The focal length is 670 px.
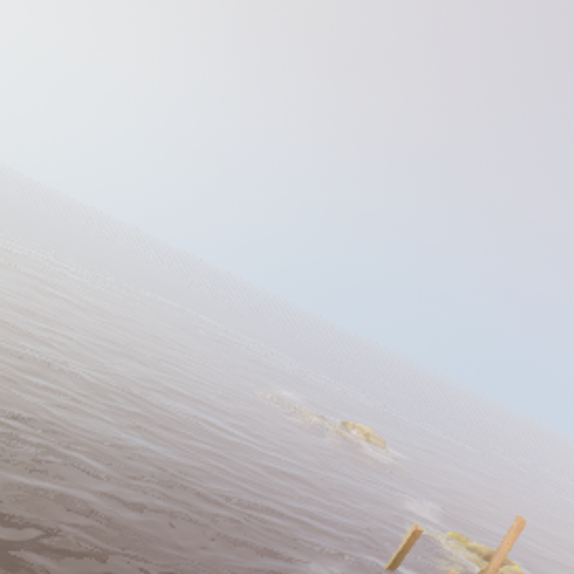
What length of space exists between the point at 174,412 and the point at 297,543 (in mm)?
15732

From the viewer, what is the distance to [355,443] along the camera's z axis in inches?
2233

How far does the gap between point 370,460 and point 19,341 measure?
1158 inches

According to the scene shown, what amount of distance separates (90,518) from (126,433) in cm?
1137

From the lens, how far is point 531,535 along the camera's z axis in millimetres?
57237

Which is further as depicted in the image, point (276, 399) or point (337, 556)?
point (276, 399)

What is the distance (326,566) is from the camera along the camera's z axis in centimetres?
2702

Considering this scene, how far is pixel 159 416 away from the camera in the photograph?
127ft

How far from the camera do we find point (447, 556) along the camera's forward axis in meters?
35.1

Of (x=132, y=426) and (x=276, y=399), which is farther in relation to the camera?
(x=276, y=399)

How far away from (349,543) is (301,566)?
21.3 feet

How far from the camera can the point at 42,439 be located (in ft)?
87.0

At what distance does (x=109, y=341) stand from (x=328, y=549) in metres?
31.7

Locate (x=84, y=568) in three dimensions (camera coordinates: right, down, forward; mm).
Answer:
(-5923, 8226, 17911)

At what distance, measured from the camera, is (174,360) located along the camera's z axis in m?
60.7

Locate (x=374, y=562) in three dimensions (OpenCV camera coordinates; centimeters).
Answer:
(427, 1335, 3049)

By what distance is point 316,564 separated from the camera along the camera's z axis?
1051 inches

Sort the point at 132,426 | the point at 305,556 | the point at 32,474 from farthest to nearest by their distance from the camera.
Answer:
the point at 132,426 > the point at 305,556 > the point at 32,474

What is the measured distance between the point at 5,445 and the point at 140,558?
7713 millimetres

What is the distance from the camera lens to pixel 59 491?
2230 cm

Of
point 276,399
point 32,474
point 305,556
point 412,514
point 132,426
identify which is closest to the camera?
point 32,474

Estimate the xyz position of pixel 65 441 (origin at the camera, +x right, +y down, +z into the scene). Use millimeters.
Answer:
(-9558, 6718, 27504)

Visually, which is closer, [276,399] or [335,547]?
[335,547]
